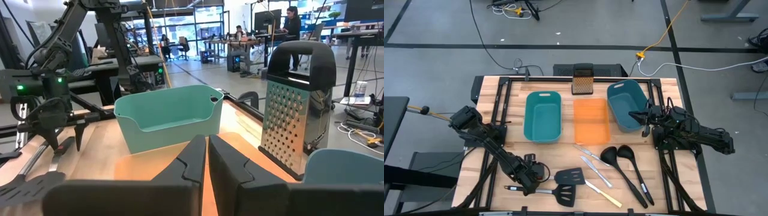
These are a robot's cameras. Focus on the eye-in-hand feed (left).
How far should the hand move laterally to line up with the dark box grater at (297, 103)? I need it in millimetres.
That's 176mm right.

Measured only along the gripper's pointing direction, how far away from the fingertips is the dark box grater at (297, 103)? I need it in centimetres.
Still 22.6cm.

